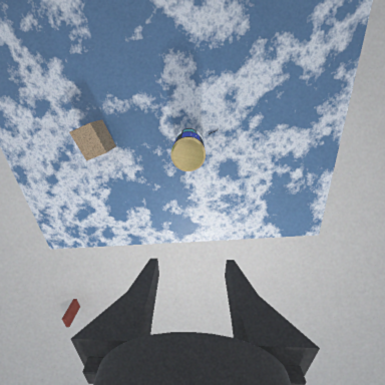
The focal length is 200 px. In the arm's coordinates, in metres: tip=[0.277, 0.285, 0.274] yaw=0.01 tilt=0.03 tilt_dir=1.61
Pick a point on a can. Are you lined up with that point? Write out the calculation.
Can: pixel (188, 150)
Going straight down, the gripper lands at: (192, 158)
Gap right in the picture ≈ -0.006 m
Gap up in the picture ≈ 0.014 m
Picture right, in the arm's axes = (cos(yaw), sin(yaw)) = (cos(0.01), sin(0.01)) = (1.000, 0.010)
Picture up, in the arm's axes = (-sin(yaw), cos(yaw)) = (-0.010, 1.000)
Move = gap right * picture right + gap up * picture up = -0.006 * (1.000, 0.010) + 0.014 * (-0.010, 1.000) = (-0.006, 0.014) m
Target = tip + move = (0.277, 0.285) + (-0.006, 0.014) = (0.271, 0.299) m
Distance to move = sqrt((-0.006)^2 + 0.014^2) = 0.015 m
Lined up (within 0.02 m)? 0.015 < 0.02, so yes
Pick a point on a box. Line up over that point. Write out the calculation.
Box: pixel (93, 139)
Going straight down, the gripper lands at: (192, 158)
Gap right in the picture ≈ -0.210 m
Gap up in the picture ≈ 0.025 m
Picture right, in the arm's axes = (cos(yaw), sin(yaw)) = (cos(0.01), sin(0.01)) = (1.000, 0.010)
Picture up, in the arm's axes = (-sin(yaw), cos(yaw)) = (-0.010, 1.000)
Move = gap right * picture right + gap up * picture up = -0.210 * (1.000, 0.010) + 0.025 * (-0.010, 1.000) = (-0.210, 0.023) m
Target = tip + move = (0.277, 0.285) + (-0.210, 0.023) = (0.067, 0.308) m
Distance to move = sqrt((-0.210)^2 + 0.023^2) = 0.211 m
Lined up before moving (within 0.02 m)? 0.211 >= 0.02, so no
